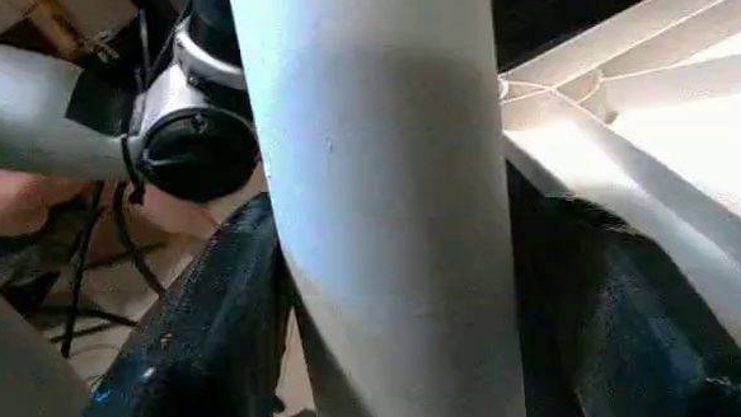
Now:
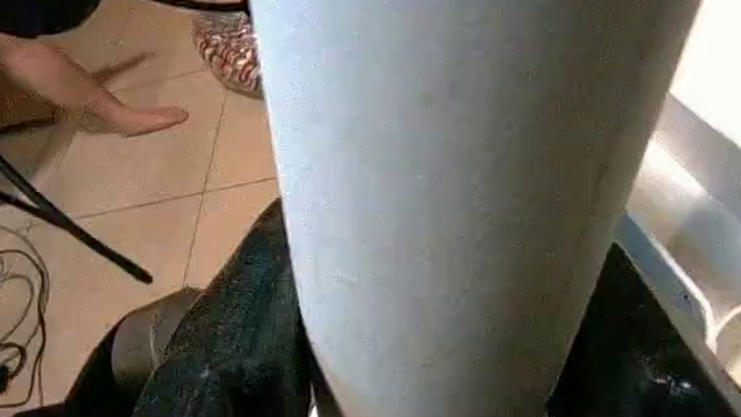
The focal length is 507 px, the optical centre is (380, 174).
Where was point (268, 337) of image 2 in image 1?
on the gripper
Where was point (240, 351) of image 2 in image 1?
on the gripper
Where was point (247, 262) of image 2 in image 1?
on the gripper
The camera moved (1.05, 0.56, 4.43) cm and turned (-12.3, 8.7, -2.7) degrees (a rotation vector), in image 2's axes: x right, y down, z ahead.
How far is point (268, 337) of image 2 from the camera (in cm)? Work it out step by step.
Match in image 1: it moves with the camera, so can't triangulate
Depth by eye ≈ 6.4 cm
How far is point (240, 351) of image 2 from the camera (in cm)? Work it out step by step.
Match in image 1: it moves with the camera, so can't triangulate
Depth by eye ≈ 6.1 cm
